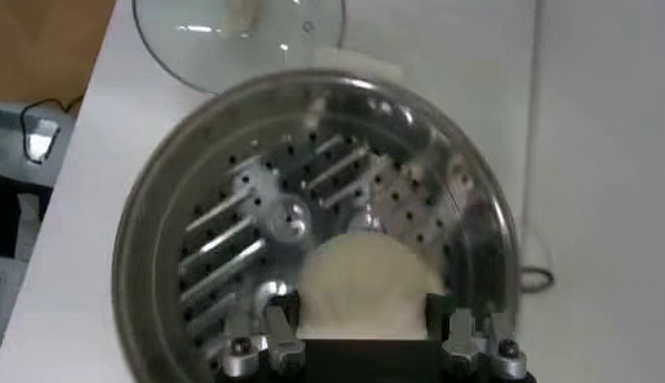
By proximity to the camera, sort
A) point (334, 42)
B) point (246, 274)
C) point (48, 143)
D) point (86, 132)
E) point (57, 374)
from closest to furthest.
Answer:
point (246, 274) → point (57, 374) → point (86, 132) → point (334, 42) → point (48, 143)

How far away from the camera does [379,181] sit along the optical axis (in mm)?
376

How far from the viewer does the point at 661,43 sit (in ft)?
2.126

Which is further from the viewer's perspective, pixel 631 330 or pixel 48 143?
pixel 48 143

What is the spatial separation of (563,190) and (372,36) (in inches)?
13.78

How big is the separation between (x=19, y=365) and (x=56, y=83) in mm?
1059

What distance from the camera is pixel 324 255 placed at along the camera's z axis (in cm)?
22.8

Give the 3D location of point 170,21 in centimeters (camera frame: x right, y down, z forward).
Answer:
(-21.4, -22.4, 54.3)

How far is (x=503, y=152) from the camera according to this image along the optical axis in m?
0.569

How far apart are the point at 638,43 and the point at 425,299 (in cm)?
68.6

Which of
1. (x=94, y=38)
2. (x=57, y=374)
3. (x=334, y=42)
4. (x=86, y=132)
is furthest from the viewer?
(x=94, y=38)

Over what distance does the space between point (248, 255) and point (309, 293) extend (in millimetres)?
146

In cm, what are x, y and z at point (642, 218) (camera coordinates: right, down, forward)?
(45.4, 4.0, 57.4)

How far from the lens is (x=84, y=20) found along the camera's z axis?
1282 mm

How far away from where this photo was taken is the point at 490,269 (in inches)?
12.47

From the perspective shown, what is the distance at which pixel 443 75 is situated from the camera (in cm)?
58.4

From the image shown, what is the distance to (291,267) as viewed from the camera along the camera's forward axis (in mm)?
354

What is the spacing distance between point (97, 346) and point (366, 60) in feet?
1.373

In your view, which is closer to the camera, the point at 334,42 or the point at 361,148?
the point at 361,148

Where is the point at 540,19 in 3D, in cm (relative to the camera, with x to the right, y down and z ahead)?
(32.5, -27.0, 63.0)

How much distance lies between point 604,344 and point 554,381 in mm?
91

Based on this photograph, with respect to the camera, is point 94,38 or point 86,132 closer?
point 86,132

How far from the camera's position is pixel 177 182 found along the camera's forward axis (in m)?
0.345
